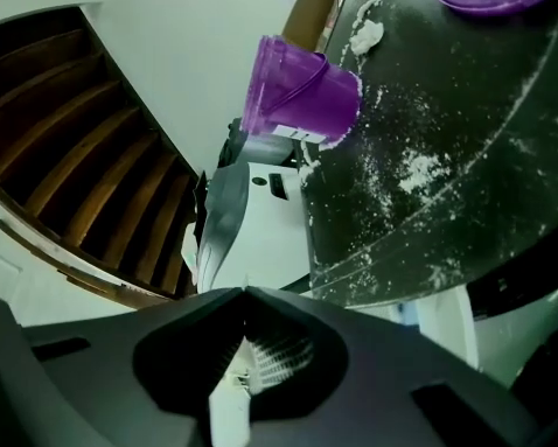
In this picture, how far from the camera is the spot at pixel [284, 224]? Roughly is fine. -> approximately 492 mm
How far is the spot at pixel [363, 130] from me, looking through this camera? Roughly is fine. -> approximately 219 mm
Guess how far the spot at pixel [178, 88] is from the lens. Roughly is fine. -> approximately 960 mm
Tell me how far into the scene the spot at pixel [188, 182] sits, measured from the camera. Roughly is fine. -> approximately 1608 mm
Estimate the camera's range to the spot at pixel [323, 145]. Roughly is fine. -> approximately 322 mm
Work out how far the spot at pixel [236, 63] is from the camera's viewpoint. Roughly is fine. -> approximately 896 mm
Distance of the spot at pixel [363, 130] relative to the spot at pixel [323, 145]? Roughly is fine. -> approximately 110 mm
